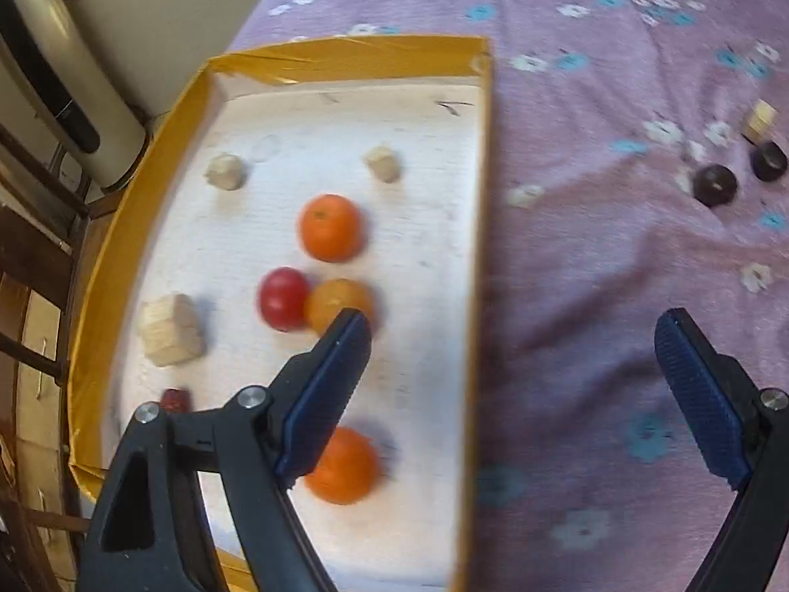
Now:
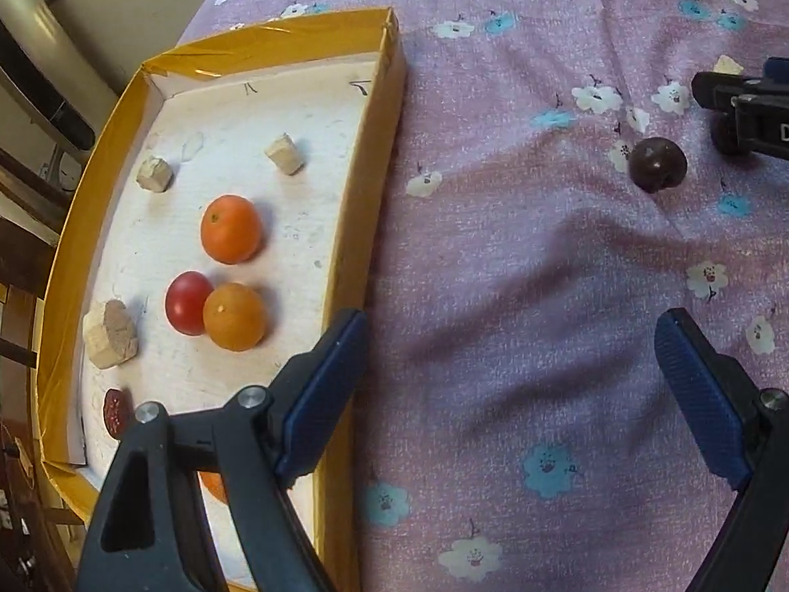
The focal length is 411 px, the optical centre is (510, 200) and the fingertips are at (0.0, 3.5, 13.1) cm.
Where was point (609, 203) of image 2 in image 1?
[681, 216]
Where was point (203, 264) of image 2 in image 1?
[292, 262]
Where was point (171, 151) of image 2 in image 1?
[238, 151]
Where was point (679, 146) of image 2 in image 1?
[732, 172]
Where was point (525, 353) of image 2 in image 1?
[625, 338]
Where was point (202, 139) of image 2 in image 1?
[277, 142]
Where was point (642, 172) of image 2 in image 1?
[705, 192]
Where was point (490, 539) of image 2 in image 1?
[599, 507]
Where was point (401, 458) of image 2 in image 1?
[516, 440]
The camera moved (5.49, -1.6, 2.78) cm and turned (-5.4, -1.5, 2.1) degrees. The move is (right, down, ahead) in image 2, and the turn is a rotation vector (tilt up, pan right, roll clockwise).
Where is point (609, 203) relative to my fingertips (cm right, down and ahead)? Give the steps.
In image 1: (681, 216)
Lens distortion: too large to triangulate
Depth by eye: about 18.8 cm
Right of the camera = (x - centre x) * depth / focal length = (609 - 510) * 18.8 / 411 = 4.5 cm
Down from the camera = (y - centre y) * depth / focal length = (203 - 200) * 18.8 / 411 = 0.1 cm
From the fingertips = (right, down, depth) - fingertips = (4.5, 0.1, 18.8) - (0.0, 3.5, 13.1) = (4.5, -3.4, 5.7) cm
Between the fingers? no
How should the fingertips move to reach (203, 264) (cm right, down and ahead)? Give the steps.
In image 1: (292, 262)
Lens distortion: too large to triangulate
Depth by eye: about 18.0 cm
Right of the camera: about -17.1 cm
Down from the camera: about 3.6 cm
From the fingertips = (right, down, depth) - fingertips = (-17.1, 3.6, 18.0) - (0.0, 3.5, 13.1) = (-17.1, 0.1, 4.9) cm
Between the fingers? no
